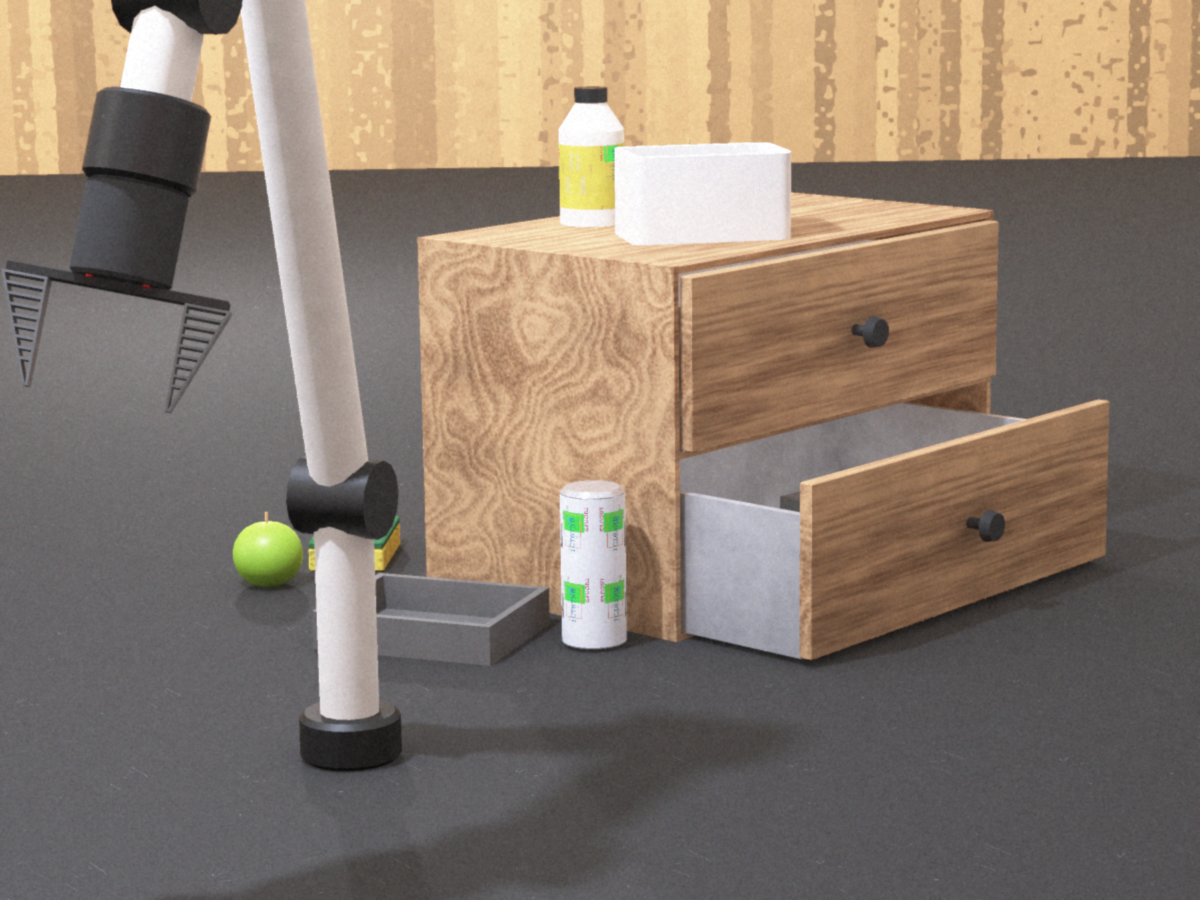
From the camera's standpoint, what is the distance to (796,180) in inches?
218.58

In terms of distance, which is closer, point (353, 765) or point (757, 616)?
point (353, 765)

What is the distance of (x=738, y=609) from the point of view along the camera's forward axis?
2250mm

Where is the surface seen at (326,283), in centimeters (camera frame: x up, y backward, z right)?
(11.3, -188.2, -18.6)

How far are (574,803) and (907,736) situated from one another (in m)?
0.28

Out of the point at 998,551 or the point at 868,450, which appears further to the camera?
the point at 868,450

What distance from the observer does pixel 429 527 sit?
8.090 ft

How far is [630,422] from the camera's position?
89.84 inches

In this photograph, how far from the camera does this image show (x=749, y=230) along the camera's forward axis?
2369 millimetres

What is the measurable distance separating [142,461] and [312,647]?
0.78m

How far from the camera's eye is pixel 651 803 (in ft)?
6.22

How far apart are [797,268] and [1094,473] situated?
367 mm

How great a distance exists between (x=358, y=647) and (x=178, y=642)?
0.38 m

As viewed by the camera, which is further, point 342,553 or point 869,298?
point 869,298

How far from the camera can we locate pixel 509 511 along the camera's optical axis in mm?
2394

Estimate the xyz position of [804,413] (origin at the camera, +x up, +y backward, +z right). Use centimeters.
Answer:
(3.1, -235.8, 17.4)

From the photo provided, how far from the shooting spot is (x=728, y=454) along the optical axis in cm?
256.8
